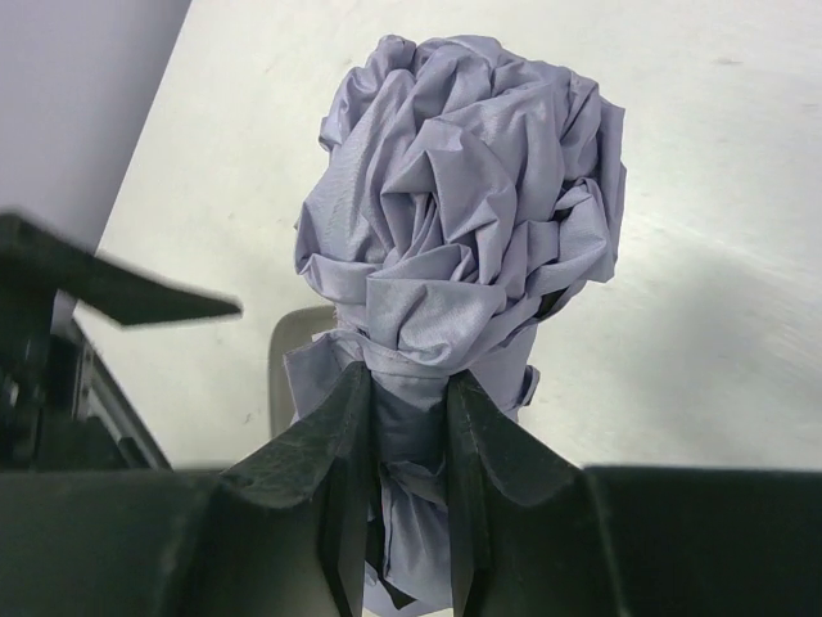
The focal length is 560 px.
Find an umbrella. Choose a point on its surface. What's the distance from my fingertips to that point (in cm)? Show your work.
Where the fingertips would meet: at (409, 376), depth ≈ 14.9 cm
Umbrella: at (460, 221), depth ≈ 11.6 cm
Ahead = object depth - fingertip depth = 11.6 - 14.9 = -3.3 cm
Right of the fingertips ≈ 1.1 cm
Down from the fingertips ≈ -3.6 cm
Distance = sqrt(ahead^2 + right^2 + down^2) = sqrt((-3.3)^2 + 1.1^2 + (-3.6)^2) = 5.0 cm
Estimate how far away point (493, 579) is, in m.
0.070
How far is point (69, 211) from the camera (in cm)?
69.3
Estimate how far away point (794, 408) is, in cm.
26.3
